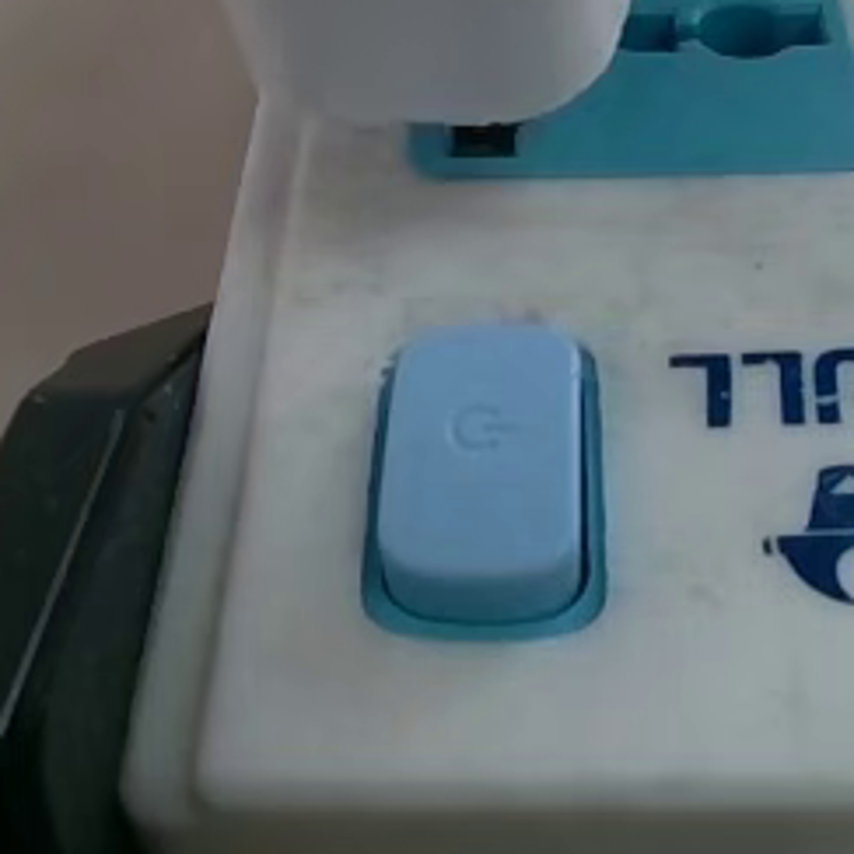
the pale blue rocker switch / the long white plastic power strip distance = 1.7 cm.
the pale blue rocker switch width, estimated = 1.2 cm.
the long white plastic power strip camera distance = 7.7 cm.
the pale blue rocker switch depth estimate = 7.4 cm.
